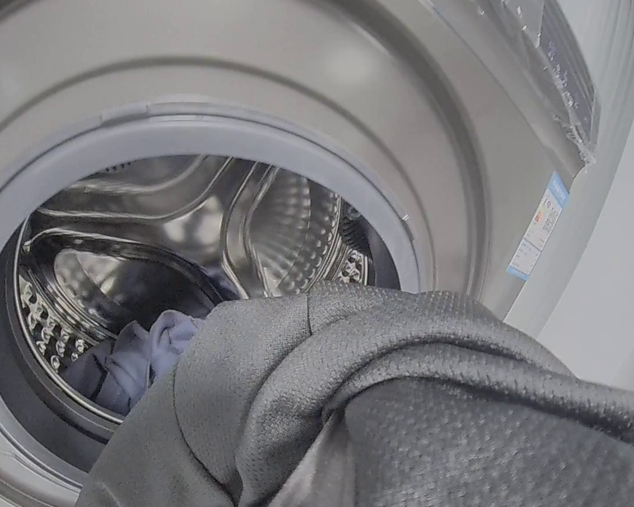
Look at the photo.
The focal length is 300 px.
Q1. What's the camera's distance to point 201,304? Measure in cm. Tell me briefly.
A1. Approximately 48.6 cm.

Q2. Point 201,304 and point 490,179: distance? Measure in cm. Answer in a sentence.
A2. It comes to 45.2 cm.

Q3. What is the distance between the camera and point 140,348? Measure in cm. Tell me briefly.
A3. About 36.9 cm from the camera.

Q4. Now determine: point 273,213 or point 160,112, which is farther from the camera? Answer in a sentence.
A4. Point 273,213 is farther.

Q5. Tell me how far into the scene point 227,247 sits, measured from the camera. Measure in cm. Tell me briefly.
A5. Roughly 44.7 cm.

